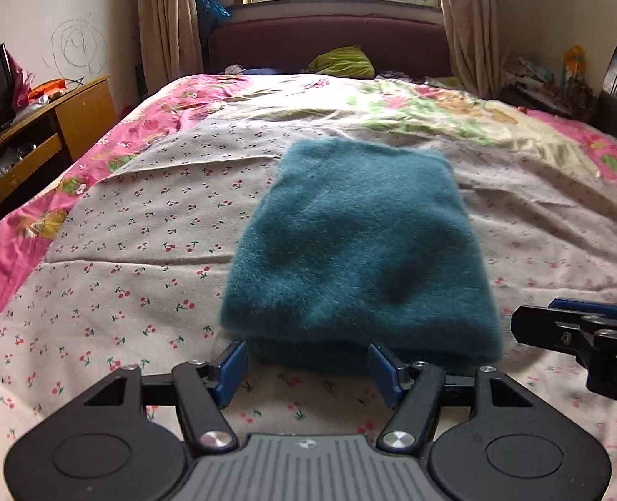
Is the point at 83,252 nearer to the point the photo was taken from than the folded teal garment at 359,253?
no
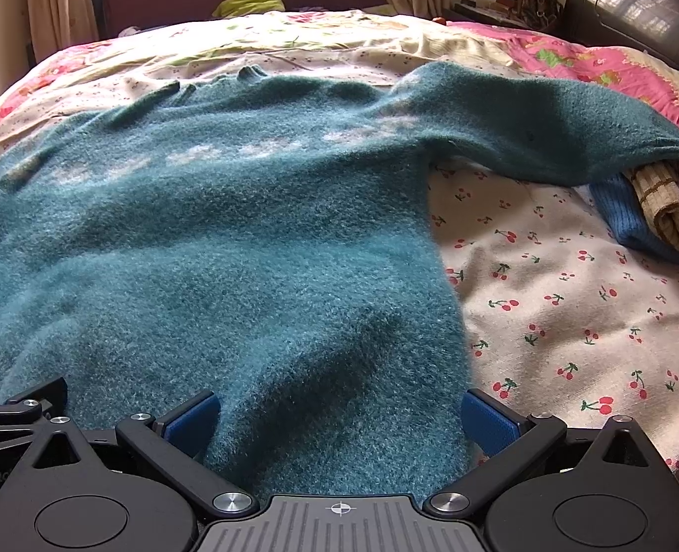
Is the bed at 564,308 nearer to the point the photo was taken from than the point at 462,34?
yes
